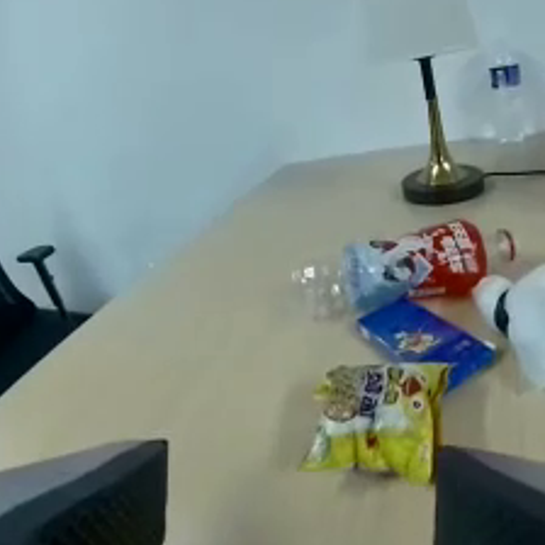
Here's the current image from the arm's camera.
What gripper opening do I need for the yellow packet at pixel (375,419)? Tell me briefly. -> Close to 6.5 centimeters.
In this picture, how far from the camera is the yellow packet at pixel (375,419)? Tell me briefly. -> 19.2 centimeters or so.
